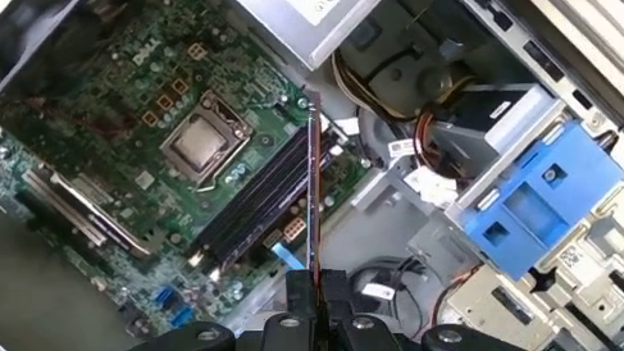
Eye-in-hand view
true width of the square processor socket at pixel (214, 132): 0.068 metres.
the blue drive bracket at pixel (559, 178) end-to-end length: 0.082 metres.
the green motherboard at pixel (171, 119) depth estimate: 0.414 metres.
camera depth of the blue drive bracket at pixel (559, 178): 0.270 metres.
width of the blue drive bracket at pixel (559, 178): 0.044 metres.
